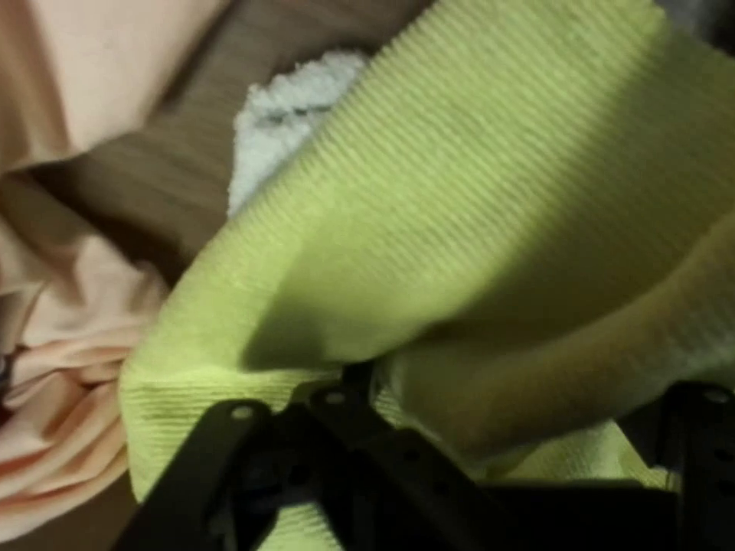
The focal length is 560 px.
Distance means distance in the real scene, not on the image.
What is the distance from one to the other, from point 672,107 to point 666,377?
52 mm

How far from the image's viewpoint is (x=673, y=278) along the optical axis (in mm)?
107

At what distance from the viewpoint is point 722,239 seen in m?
0.101

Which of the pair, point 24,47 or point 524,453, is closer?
point 24,47

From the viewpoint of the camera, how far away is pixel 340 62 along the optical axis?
11.4 cm

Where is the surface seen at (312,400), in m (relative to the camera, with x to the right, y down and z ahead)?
(-0.012, 0.027, 0.120)

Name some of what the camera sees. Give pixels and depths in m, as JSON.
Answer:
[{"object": "yellow-green cloth", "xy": [475, 169], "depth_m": 0.112}]

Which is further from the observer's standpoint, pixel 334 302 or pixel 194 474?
pixel 334 302

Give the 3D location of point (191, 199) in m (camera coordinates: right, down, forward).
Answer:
(-0.044, -0.019, 0.142)

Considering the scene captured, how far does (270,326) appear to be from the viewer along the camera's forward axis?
5.31 inches

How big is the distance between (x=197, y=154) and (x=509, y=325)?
0.084 m

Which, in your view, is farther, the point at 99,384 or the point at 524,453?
the point at 99,384

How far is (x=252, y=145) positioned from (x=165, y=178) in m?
0.028

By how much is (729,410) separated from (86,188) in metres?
0.152

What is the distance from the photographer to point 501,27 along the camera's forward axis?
0.102 meters

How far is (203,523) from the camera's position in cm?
8.5

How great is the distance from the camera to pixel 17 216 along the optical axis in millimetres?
128

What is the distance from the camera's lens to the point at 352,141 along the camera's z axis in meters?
0.113
